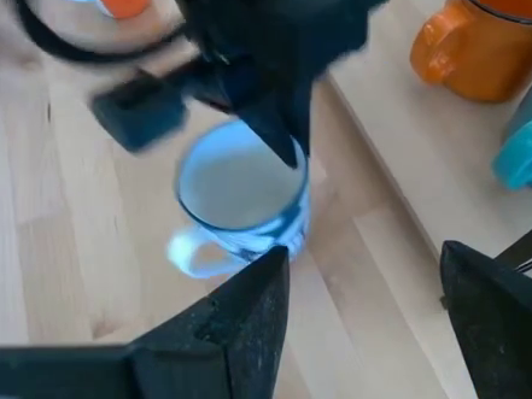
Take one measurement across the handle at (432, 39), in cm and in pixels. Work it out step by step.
Real size ~ 3.5 cm
Endpoints: (417, 34), (457, 48)
Apparent size = sqrt((457 - 417)**2 + (48 - 34)**2) = 42 px
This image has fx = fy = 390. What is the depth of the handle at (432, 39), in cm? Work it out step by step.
Depth = focal length * real size / apparent size = 390 * 3.5 / 42 = 32.5 cm
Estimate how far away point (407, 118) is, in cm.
35.9
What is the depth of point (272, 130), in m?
0.247
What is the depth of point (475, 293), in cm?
8.5
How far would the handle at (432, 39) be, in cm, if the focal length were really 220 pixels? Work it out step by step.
Depth = focal length * real size / apparent size = 220 * 3.5 / 42 = 18.3 cm
